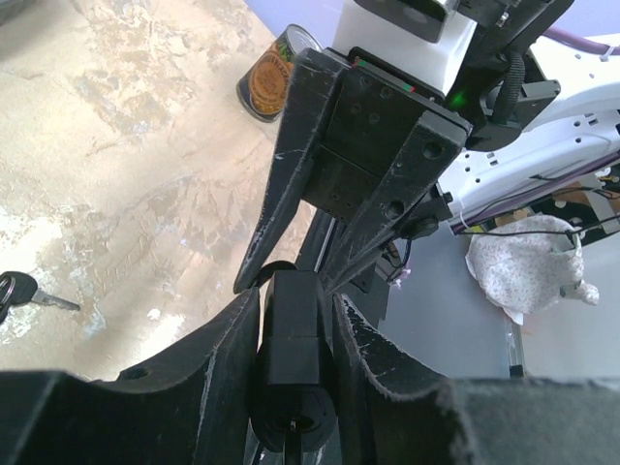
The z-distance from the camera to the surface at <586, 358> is 190.0 cm.
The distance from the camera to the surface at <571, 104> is 29.8 cm.
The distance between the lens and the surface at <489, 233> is 79.2 cm.
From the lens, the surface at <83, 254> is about 29.9 cm away.
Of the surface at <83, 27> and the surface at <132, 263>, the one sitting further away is the surface at <83, 27>.
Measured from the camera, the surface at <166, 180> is 38.1 cm away.
